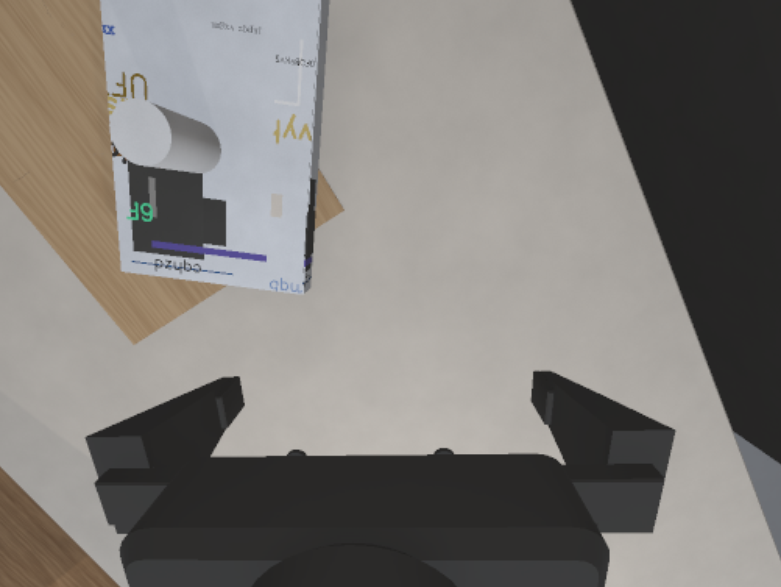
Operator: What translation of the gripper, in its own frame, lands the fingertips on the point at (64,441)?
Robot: Measured from the fingertips in the gripper frame, the point at (64,441) lies 32.3cm left, 16.1cm down and 17.8cm forward.
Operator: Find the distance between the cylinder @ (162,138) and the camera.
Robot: In camera coordinates, the cylinder @ (162,138) has a depth of 21.3cm.
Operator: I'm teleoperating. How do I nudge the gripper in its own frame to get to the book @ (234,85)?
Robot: Using the gripper's own axes, the move from the fingertips to the book @ (234,85) is 10.9cm left, 13.8cm up and 16.2cm forward.
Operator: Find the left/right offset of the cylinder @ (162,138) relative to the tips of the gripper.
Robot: With respect to the gripper tips, the lateral displacement of the cylinder @ (162,138) is 12.8cm left.
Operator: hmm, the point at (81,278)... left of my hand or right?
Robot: From the hand's current position, the point at (81,278) is to the left.
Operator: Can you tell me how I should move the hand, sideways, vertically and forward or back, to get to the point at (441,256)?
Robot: The displacement from the fingertips to the point at (441,256) in the end-effector frame is 3.7cm right, 1.8cm up and 18.7cm forward.
